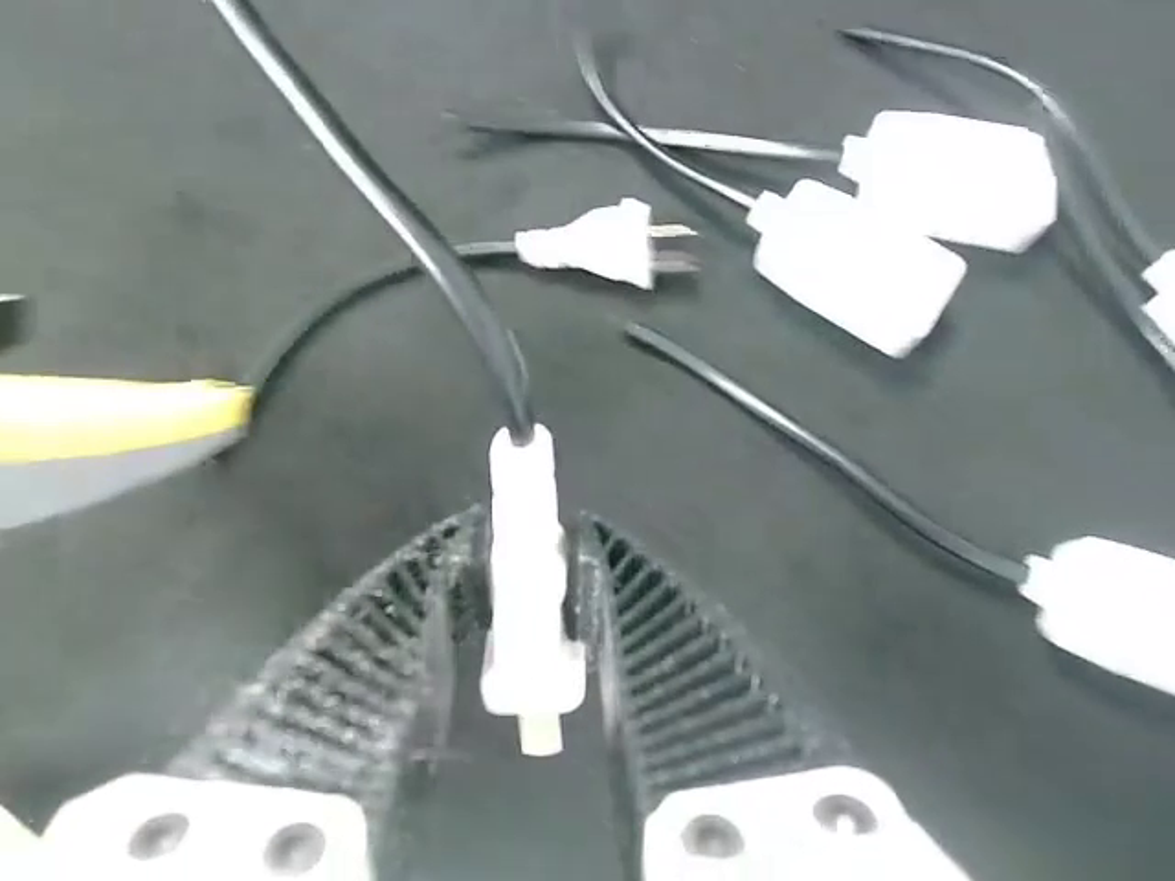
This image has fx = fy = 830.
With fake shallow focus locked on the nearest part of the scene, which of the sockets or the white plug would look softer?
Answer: the sockets
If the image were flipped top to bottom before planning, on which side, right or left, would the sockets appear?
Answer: right
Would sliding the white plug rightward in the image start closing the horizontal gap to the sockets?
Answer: yes
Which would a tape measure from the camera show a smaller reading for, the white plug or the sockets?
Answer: the white plug
